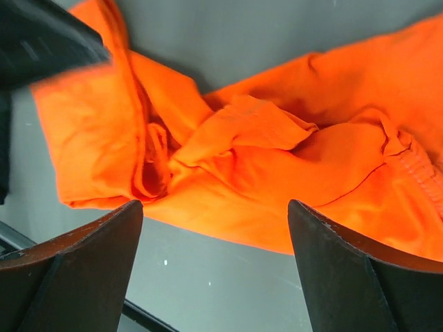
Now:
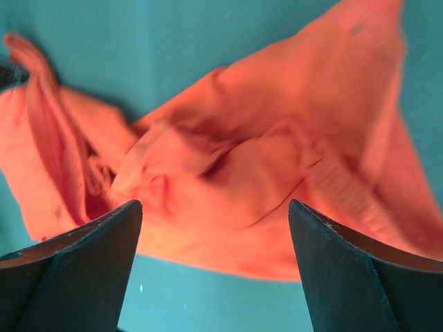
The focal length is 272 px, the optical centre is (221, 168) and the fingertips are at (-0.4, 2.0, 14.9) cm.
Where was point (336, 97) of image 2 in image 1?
[429, 96]
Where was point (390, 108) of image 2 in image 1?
out of view
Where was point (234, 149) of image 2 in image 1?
[320, 131]
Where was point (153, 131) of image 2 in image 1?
[238, 104]
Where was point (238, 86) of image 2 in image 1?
[333, 72]
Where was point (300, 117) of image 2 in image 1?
[389, 109]
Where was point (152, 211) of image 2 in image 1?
[216, 183]
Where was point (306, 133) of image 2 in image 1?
[393, 125]
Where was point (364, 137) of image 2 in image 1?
out of view
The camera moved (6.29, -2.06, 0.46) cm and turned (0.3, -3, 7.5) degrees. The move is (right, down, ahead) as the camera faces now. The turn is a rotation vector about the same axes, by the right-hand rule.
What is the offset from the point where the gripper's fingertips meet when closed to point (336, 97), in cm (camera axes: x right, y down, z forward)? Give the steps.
Same point in image 1: (429, 96)
Lens distortion: small
Corrected for the turn = (429, 96) rotated by (-0.3, 3, -7.5) degrees = (440, 66)
Shift in x = 440 - 336 = 104 px
Pixels from centre = 440 - 221 = 219 px
Depth = (focal length * move right - pixels from centre * move ahead) / shift = (272 * 6.29 - 219 * 0.46) / 104 = (1710.88 - 100.74) / 104 = 1610.14 / 104 = 15.5 cm
Right of the camera = (x - centre x) * depth / focal length = (336 - 221) * 15.5 / 272 = 6.6 cm
Down from the camera = (y - centre y) * depth / focal length = (97 - 168) * 15.5 / 272 = -4.0 cm
Offset = (right, down, depth) - fingertips = (6.6, -4.0, 15.5) - (-0.4, 2.0, 14.9) = (7.0, -6.0, 0.6) cm
Between the fingers? no
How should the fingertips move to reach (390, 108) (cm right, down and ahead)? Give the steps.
Same point in image 1: out of view, so can't triangulate
Estimated depth ≈ 13.9 cm
Right of the camera ≈ 8.8 cm
Down from the camera ≈ -3.1 cm
Offset = (right, down, depth) - fingertips = (8.8, -3.1, 13.9) - (-0.4, 2.0, 14.9) = (9.2, -5.1, -1.0) cm
Between the fingers? no
